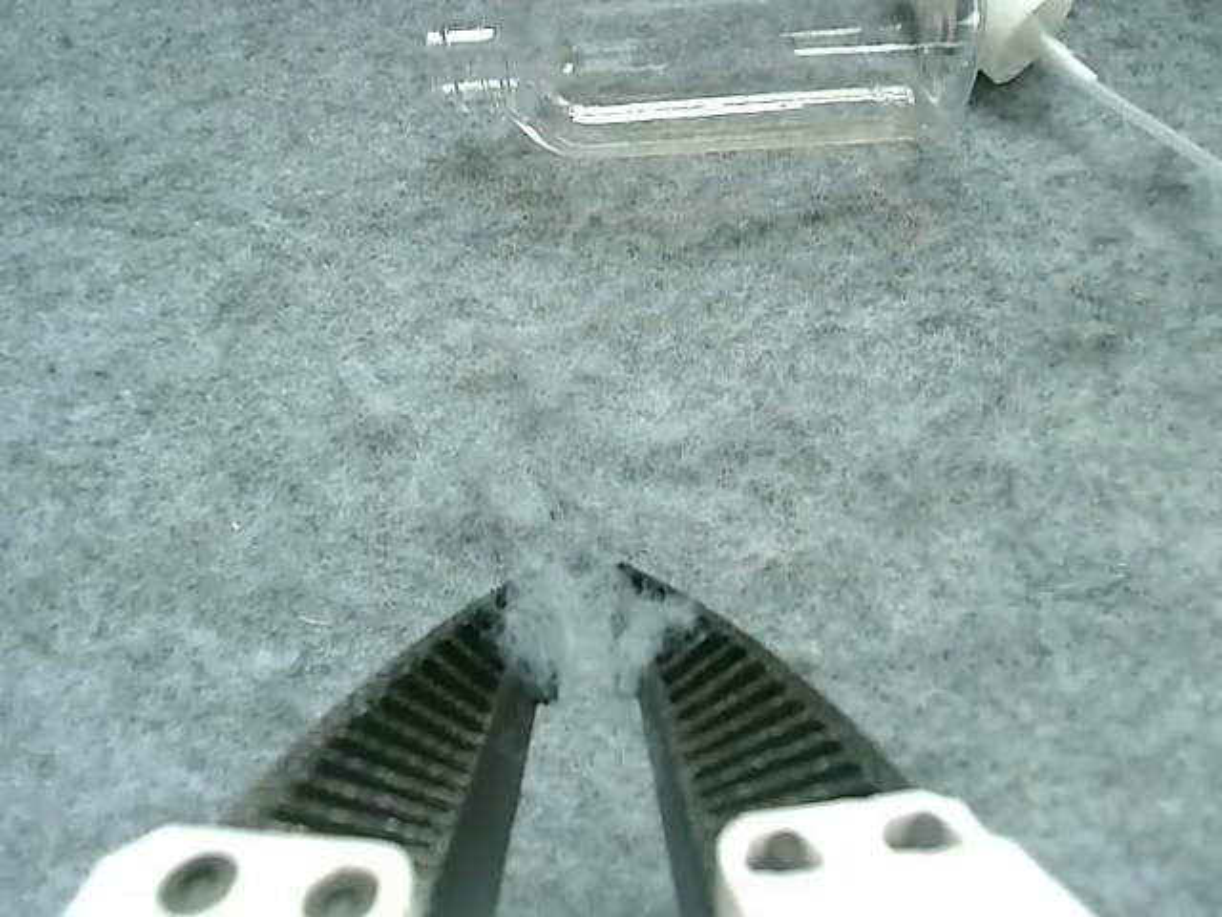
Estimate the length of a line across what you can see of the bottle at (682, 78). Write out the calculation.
Actual size ~ 13.0 cm
Opposite edges: (434, 78), (974, 78)
Size in pixels = 974 - 434 = 540 px
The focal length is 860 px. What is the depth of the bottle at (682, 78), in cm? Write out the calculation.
Distance = focal length * actual size / size in pixels = 860 * 13.0 / 540 = 20.7 cm
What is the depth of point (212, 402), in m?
0.183
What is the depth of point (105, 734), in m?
0.159
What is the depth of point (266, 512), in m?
0.174
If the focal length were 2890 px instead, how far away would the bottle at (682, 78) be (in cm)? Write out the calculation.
Distance = focal length * actual size / size in pixels = 2890 * 13.0 / 540 = 69.6 cm
